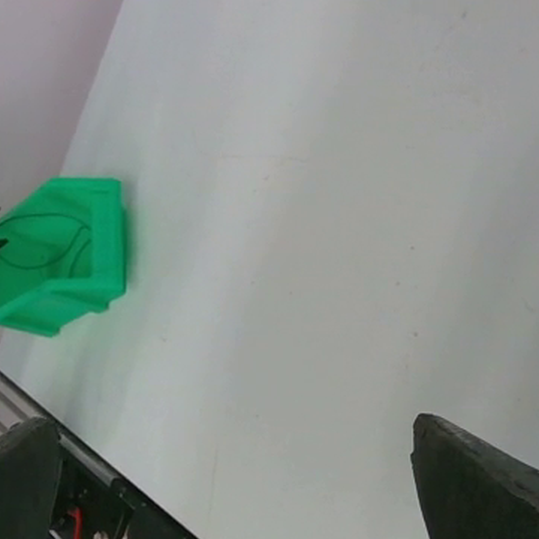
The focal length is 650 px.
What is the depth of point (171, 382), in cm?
56.9
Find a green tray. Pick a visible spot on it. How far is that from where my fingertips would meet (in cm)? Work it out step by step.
Where the fingertips would meet: pixel (235, 425), depth ≈ 14.9 cm
Green tray: pixel (75, 252), depth ≈ 71.9 cm
Forward = object depth − fingertip depth = 71.9 − 14.9 = 57.0 cm
Right of the fingertips ≈ -18.0 cm
Down from the fingertips ≈ -12.8 cm
Straight-line distance = √(forward² + right² + down²) = √(57.0² + (-18.0)² + (-12.8)²) = 61.1 cm
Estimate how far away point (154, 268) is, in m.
0.618
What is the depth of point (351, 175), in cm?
47.8
